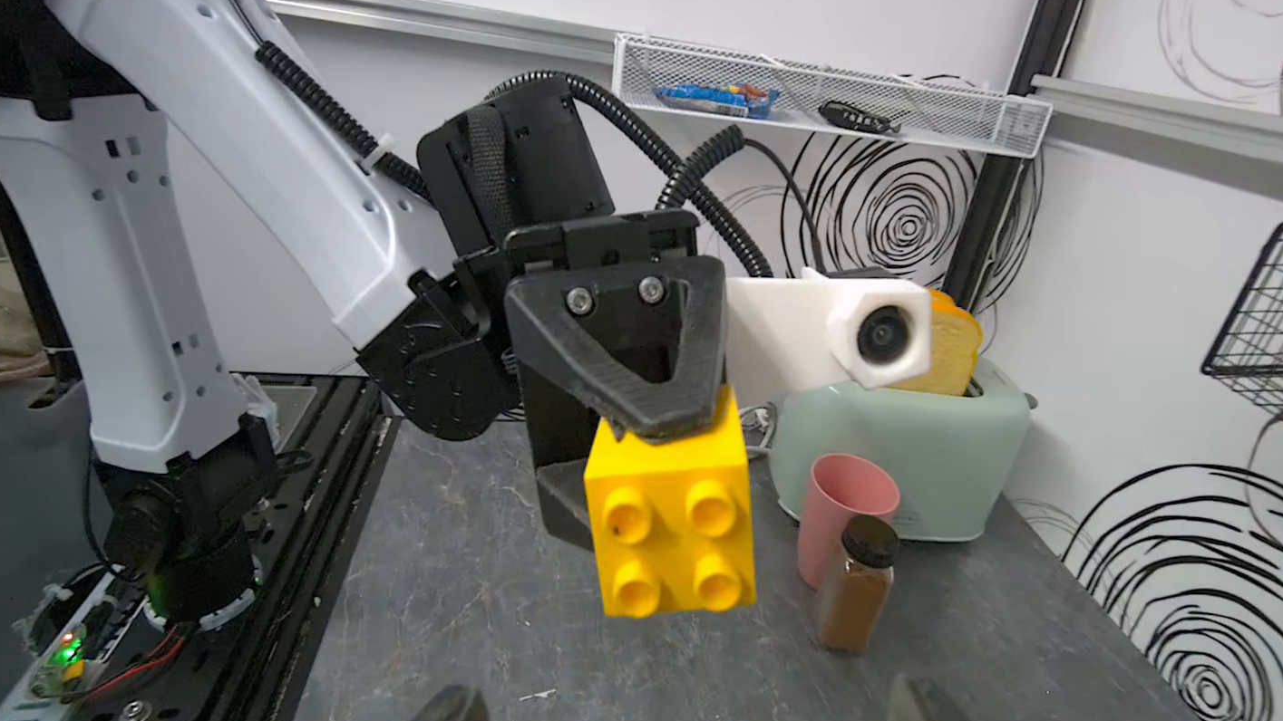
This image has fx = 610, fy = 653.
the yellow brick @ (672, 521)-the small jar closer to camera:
the yellow brick
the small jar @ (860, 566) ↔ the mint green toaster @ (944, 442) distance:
6.4 in
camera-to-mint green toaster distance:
22.4 in
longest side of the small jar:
4.4 in
